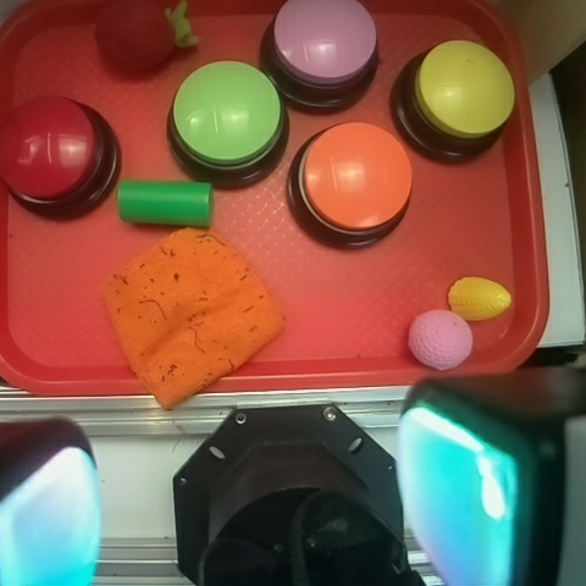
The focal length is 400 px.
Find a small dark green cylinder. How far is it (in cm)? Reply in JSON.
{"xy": [166, 203], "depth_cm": 26.2}
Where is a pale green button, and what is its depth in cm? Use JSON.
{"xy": [228, 116], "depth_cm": 26.0}
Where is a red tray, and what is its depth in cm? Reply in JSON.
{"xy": [370, 305], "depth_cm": 29.2}
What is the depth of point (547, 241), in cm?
30.2
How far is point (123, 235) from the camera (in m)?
0.289
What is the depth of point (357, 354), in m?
0.291
